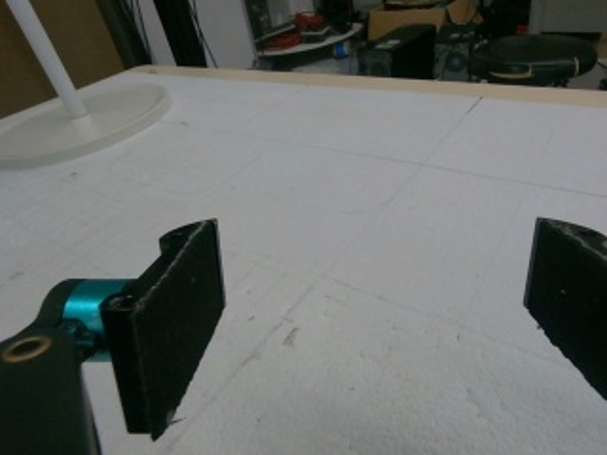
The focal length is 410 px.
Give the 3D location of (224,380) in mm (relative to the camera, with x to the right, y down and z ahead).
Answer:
(-33, 65, 179)

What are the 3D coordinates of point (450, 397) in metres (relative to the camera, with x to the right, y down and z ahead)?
(0.055, 0.064, 0.151)

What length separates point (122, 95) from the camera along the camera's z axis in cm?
54.8

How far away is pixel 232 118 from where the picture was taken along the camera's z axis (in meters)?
0.44

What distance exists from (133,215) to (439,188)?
0.717 feet

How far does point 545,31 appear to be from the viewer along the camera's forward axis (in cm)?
159.2

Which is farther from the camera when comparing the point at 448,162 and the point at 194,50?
the point at 194,50

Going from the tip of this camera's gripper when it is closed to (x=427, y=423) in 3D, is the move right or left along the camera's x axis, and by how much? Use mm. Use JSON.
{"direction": "right", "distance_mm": 28}

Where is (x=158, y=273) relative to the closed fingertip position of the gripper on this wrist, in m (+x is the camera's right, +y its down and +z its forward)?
(-0.043, 0.002, -0.035)

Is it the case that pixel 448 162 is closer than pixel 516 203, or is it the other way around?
pixel 516 203

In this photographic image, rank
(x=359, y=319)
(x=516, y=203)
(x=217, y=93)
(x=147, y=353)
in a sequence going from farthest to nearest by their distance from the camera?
(x=217, y=93) → (x=516, y=203) → (x=359, y=319) → (x=147, y=353)

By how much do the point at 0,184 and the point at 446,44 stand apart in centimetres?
158.8

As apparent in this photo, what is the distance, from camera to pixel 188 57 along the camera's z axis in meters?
1.46

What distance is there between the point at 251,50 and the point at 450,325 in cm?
257.9

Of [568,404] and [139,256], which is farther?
[139,256]

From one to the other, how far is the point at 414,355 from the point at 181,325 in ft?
0.39

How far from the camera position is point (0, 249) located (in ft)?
1.01

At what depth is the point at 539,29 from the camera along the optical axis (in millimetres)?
1601

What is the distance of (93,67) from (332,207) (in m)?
1.55

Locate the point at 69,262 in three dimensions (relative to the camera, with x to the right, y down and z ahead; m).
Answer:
(-0.152, 0.023, 0.278)

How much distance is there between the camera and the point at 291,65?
261.0 centimetres

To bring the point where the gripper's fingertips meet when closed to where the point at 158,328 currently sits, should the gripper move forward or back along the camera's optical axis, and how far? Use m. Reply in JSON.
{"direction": "back", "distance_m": 0.039}

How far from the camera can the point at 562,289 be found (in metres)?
0.09

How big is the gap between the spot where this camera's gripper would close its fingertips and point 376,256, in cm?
11.3

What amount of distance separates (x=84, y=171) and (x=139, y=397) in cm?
38.1

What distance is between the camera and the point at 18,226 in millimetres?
333

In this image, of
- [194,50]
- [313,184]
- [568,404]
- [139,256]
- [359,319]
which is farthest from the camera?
[194,50]
